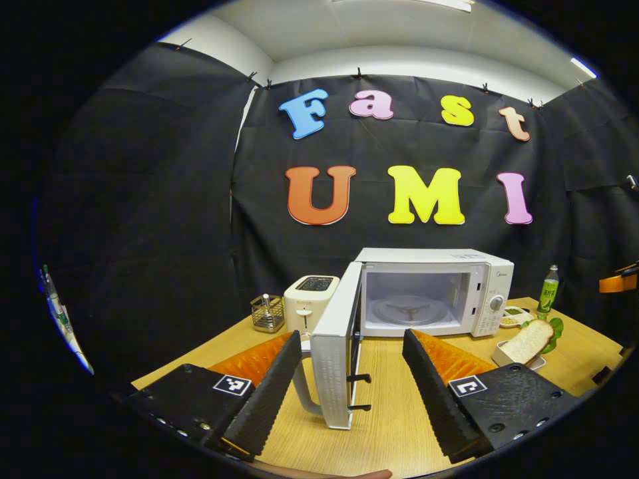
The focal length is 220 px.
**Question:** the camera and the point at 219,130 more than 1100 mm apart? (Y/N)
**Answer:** N

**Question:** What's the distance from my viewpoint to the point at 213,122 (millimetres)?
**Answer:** It's roughly 752 mm from the lens.

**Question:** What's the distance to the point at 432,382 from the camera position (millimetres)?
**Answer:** The point at 432,382 sits about 65 mm away.

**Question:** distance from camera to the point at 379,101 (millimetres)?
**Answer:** 804 mm, roughly.

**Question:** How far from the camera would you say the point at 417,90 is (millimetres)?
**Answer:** I'd say 747 mm.

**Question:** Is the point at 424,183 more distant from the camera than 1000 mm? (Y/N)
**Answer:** N

